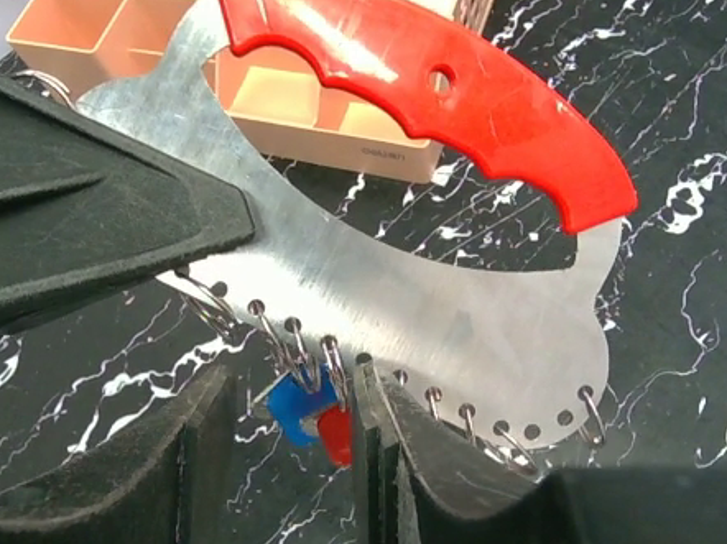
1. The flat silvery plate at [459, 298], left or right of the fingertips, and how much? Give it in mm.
41 millimeters to the right
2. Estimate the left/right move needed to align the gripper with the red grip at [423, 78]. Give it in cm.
3.2 centimeters to the right
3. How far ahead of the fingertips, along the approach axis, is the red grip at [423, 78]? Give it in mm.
56 millimeters
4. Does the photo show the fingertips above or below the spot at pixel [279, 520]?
above
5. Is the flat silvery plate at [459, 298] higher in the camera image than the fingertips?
yes
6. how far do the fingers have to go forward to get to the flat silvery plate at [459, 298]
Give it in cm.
2.0 centimeters
